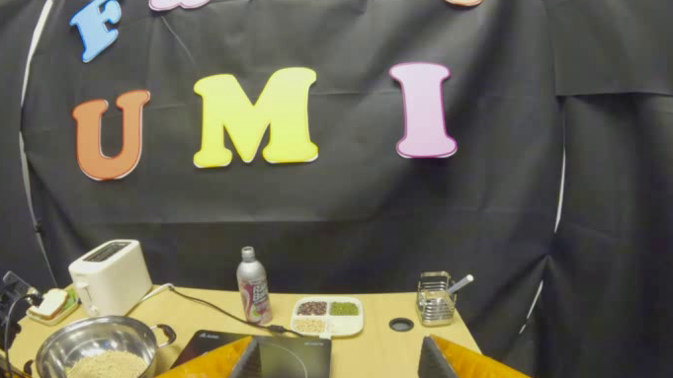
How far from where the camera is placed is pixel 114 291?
22.92 inches

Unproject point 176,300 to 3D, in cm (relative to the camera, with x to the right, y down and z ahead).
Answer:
(-43.2, 32.8, 72.5)

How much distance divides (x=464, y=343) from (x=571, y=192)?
56.8 cm

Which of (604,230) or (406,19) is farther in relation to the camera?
(406,19)

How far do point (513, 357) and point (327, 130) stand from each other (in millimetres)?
1069

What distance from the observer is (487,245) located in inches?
31.96

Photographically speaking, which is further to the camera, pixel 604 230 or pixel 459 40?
pixel 459 40

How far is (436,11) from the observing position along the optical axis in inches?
31.74

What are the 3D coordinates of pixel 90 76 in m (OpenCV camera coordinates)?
(-0.876, -0.494, 0.815)

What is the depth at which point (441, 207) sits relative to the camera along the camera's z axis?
0.82 meters

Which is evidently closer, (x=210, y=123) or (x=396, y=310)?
(x=396, y=310)

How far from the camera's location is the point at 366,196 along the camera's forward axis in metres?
0.83

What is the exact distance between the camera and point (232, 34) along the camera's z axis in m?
0.84

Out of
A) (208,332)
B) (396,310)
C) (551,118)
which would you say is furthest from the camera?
(551,118)

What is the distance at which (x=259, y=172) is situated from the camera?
841 mm

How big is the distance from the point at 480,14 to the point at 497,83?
11.15 inches

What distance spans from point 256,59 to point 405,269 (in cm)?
80.8

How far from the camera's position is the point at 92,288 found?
21.20 inches

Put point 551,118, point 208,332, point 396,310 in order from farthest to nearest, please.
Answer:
point 551,118
point 396,310
point 208,332

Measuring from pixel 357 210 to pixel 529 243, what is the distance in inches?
20.45

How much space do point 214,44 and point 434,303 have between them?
3.280 feet

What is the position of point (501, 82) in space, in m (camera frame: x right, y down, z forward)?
(0.468, -0.361, 0.781)

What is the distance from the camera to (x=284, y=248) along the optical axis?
33.59 inches
